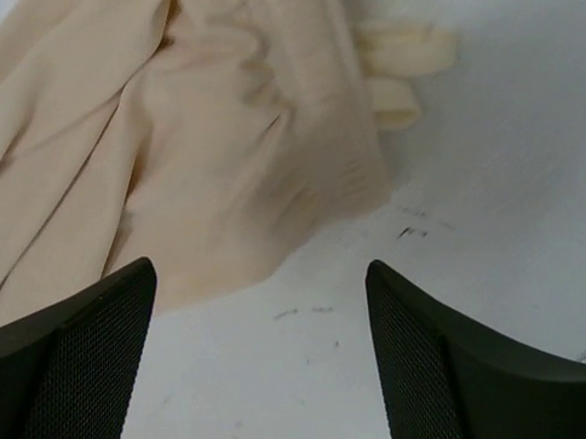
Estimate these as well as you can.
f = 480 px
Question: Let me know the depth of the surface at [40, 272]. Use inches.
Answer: 10.9 in

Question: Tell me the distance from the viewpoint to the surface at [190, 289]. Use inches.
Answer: 10.5 in

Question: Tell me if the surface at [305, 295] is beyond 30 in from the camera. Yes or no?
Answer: No

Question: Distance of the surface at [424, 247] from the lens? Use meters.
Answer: 0.249 m

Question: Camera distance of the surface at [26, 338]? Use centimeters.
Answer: 8.3 cm

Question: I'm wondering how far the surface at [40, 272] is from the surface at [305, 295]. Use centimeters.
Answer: 15.8 cm

